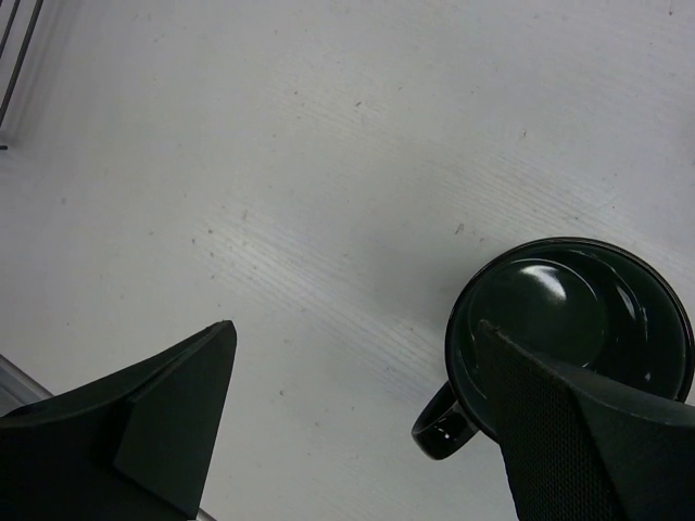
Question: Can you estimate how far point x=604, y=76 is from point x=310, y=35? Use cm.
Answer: 17.7 centimetres.

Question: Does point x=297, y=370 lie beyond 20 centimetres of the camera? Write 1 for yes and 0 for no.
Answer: 1

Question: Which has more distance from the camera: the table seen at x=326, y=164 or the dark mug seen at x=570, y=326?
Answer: The table.

